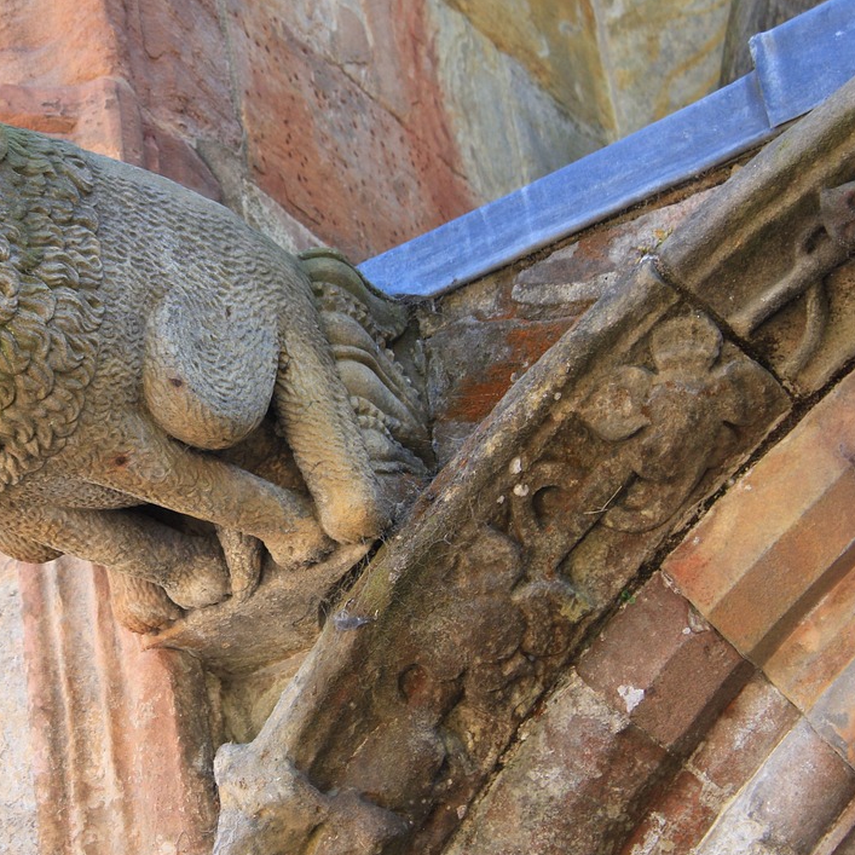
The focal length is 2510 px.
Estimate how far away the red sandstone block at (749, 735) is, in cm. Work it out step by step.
Edge pixels: (780, 692), (708, 780)
Physical size ≈ 13.3 cm
Size in the image = √((780 − 708)² + (780 − 692)²) = 114 px
Distance = focal length × physical size ÷ size in the image = 2510 × 13.3 ÷ 114 = 292.8 cm
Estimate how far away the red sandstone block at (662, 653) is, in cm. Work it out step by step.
Edge pixels: (610, 619), (719, 711)
Physical size ≈ 16.8 cm
Size in the image = √((719 − 610)² + (711 − 619)²) = 143 px
Distance = focal length × physical size ÷ size in the image = 2510 × 16.8 ÷ 143 = 294.9 cm
